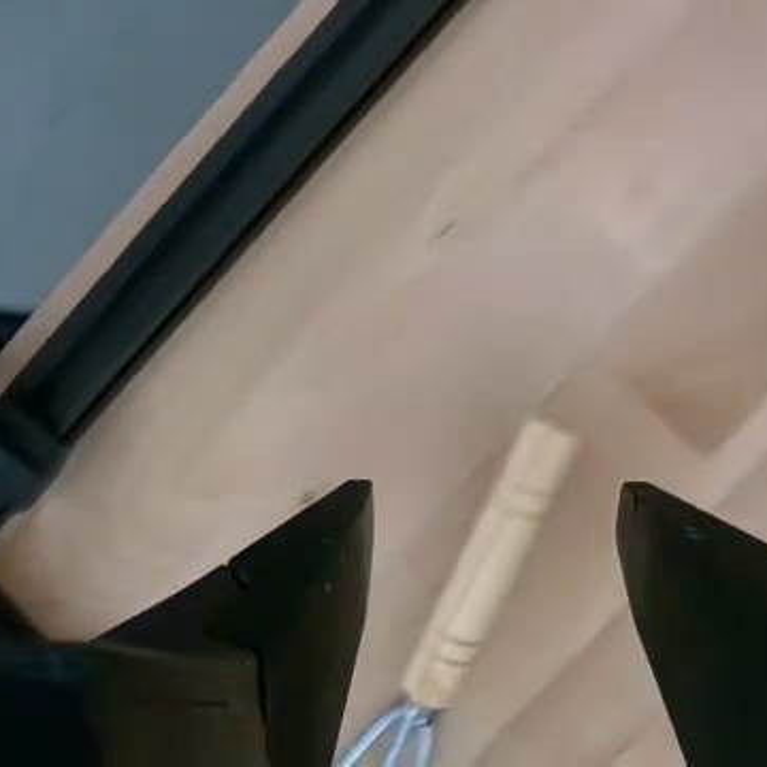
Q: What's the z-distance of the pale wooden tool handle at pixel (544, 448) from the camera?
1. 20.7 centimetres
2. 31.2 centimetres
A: 1
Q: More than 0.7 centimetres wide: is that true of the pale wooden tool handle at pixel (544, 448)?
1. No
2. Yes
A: 2
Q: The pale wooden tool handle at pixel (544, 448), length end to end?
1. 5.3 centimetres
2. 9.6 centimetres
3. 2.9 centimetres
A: 2
